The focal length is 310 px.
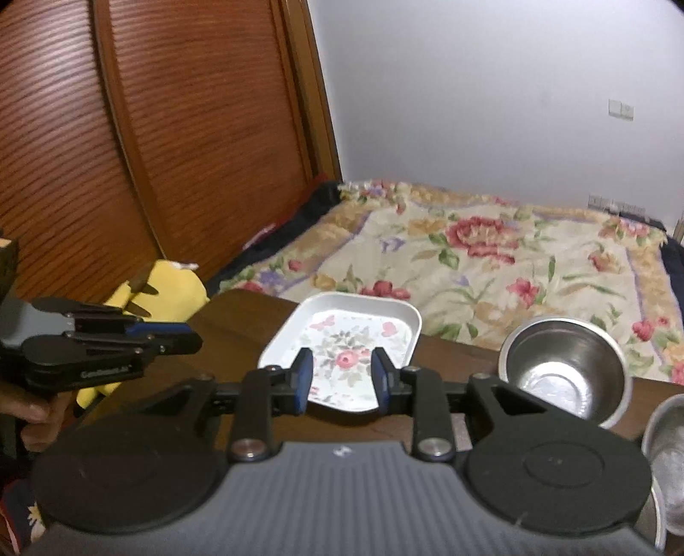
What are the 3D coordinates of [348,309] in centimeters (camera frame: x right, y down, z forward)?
(0.6, 3.3, 37.0)

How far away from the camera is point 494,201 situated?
1143 mm

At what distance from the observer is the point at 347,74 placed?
1.80 metres

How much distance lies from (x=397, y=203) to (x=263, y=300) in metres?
0.92

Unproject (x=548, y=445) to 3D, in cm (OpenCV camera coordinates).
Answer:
(4.1, 3.3, 4.7)

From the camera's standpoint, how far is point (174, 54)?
25.21 inches

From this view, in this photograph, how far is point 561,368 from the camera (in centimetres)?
23.6

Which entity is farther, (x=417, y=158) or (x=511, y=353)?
(x=417, y=158)

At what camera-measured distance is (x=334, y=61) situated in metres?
1.78

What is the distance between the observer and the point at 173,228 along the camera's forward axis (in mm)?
816

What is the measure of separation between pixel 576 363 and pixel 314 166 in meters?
1.23

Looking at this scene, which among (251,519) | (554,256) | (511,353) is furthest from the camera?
(554,256)

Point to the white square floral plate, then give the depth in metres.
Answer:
(342,349), 0.325 metres

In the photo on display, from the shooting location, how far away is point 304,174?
1265 mm

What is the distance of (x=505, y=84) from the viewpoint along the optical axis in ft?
4.46

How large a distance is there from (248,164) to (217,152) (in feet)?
0.45

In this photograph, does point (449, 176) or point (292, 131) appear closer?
point (292, 131)

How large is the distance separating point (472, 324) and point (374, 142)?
5.641 ft
